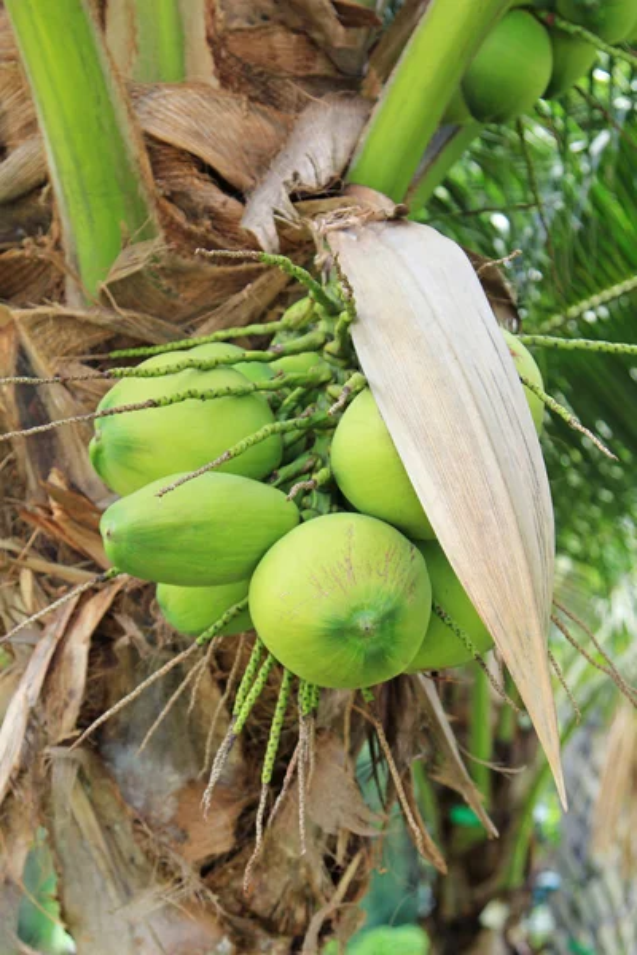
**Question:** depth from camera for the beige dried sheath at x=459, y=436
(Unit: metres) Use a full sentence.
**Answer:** From the viewpoint of this photo, the beige dried sheath at x=459, y=436 is 1.685 metres away.

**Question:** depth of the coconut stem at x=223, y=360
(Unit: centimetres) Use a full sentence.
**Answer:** Measured from the camera, the coconut stem at x=223, y=360 is 175.4 centimetres away.

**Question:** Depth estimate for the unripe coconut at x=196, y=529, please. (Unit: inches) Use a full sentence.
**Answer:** Relative to the camera, the unripe coconut at x=196, y=529 sits at a depth of 65.3 inches.

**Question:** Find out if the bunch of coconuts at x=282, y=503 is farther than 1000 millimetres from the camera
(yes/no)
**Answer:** yes

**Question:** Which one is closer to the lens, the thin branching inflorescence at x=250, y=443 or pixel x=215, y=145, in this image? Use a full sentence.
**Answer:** Weighing the thin branching inflorescence at x=250, y=443 against pixel x=215, y=145 for camera distance, the nearer is the thin branching inflorescence at x=250, y=443.

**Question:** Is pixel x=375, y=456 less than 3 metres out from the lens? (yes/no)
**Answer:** yes

